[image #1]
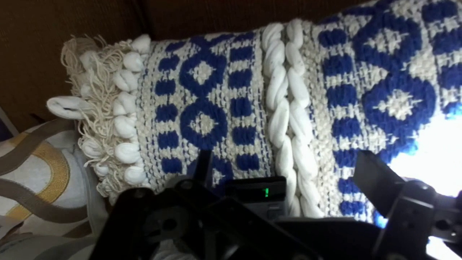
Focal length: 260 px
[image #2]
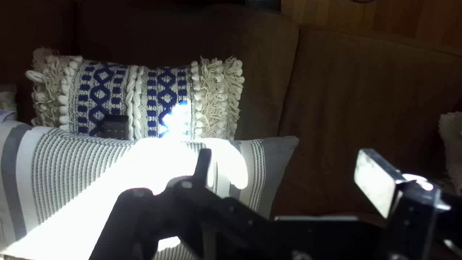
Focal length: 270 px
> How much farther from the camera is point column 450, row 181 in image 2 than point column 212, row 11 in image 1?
474 millimeters
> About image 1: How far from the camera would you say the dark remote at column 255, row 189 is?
189 millimeters
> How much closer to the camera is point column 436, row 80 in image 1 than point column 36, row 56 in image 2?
399 millimeters
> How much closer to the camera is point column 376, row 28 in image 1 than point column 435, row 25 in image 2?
649 millimeters
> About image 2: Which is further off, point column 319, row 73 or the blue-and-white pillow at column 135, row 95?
point column 319, row 73
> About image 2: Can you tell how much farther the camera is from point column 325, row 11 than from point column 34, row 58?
198 millimeters
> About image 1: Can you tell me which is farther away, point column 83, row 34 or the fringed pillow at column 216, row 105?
point column 83, row 34
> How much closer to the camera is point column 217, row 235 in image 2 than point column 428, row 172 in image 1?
85 millimeters
